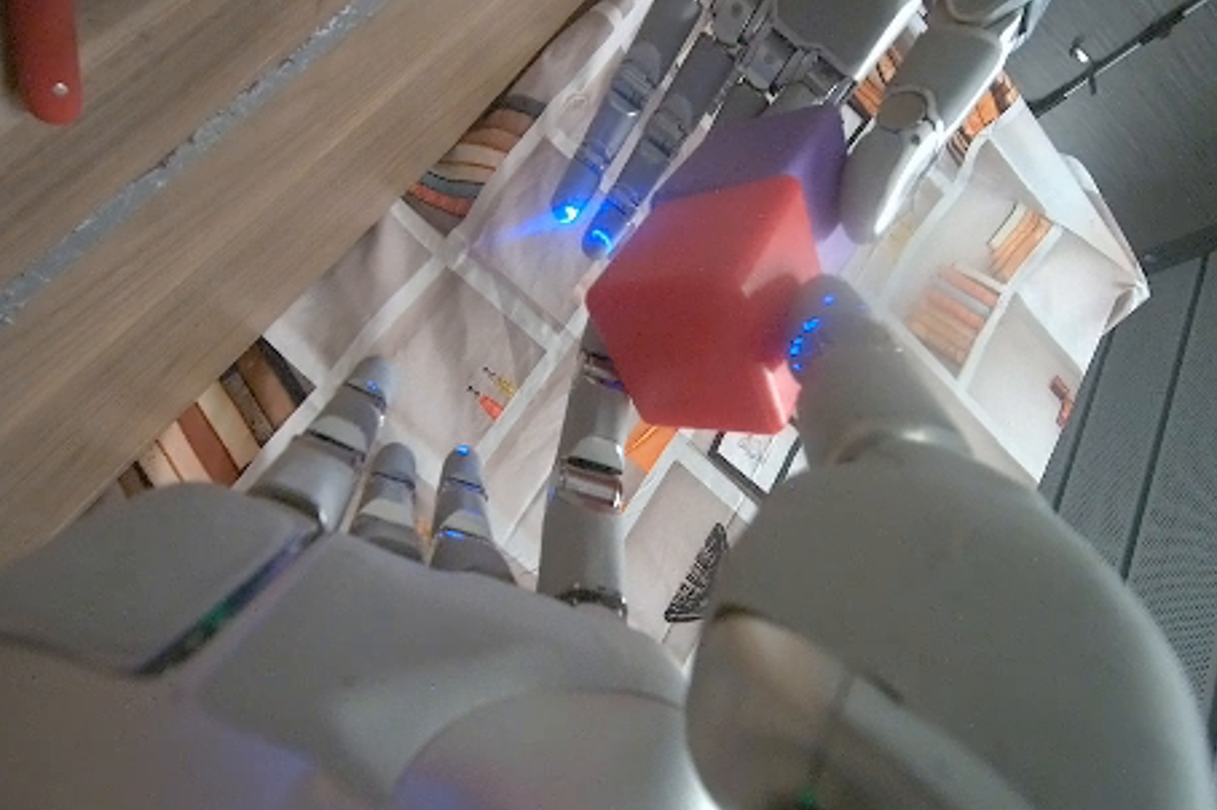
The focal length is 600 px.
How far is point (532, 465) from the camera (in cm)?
60.6
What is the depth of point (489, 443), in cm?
59.8
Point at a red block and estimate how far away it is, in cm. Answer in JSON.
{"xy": [709, 307], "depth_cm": 13.4}
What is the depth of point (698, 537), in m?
0.64
